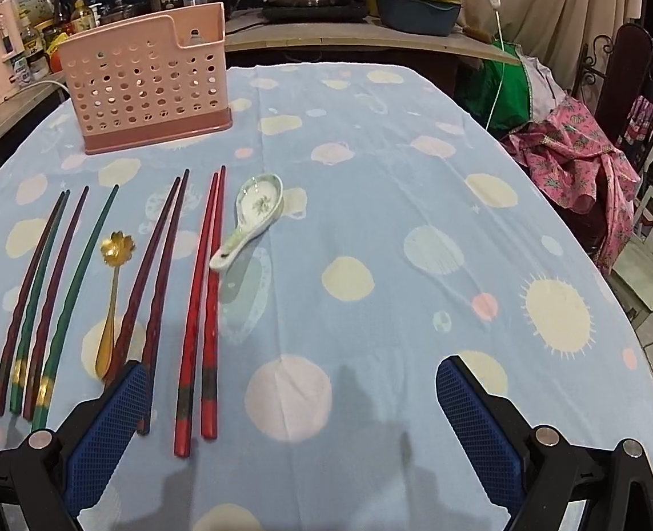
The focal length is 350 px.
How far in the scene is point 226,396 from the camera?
174 mm

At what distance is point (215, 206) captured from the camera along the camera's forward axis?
27.4 cm

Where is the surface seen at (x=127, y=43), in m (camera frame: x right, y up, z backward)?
(-0.194, 0.225, -0.261)

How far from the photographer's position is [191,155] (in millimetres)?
327

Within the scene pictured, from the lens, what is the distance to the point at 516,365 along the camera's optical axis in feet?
0.627

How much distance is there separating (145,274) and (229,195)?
100 millimetres

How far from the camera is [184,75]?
31.2 centimetres

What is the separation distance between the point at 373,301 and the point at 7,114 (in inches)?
27.61

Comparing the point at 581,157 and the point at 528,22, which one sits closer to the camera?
the point at 581,157

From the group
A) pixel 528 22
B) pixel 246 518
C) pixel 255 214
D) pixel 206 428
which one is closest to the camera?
pixel 246 518

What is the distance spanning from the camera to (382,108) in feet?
1.379

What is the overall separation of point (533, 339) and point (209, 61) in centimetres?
38.3

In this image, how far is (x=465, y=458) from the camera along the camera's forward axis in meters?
0.154

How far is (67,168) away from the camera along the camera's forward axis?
1.035 ft

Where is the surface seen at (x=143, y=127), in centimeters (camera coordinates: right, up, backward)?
(-20.3, 15.6, -33.9)

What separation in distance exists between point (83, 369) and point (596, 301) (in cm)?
37.3
